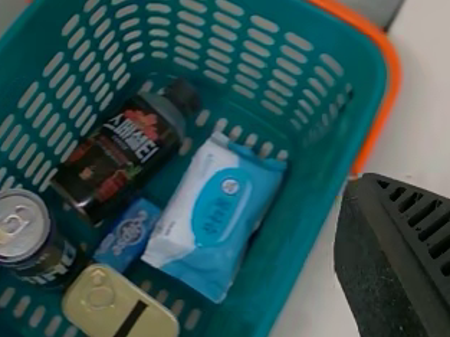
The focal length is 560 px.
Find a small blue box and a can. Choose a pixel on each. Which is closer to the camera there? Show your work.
Small blue box: at (128, 234), depth ≈ 52.9 cm
Can: at (23, 234), depth ≈ 40.1 cm
Depths: 40.1 < 52.9
Closer to the camera: can
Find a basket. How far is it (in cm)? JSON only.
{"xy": [378, 78], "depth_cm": 39.8}
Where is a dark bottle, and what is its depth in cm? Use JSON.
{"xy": [124, 150], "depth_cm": 51.3}
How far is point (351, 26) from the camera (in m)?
0.423
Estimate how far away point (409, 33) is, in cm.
47.4
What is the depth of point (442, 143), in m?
0.440
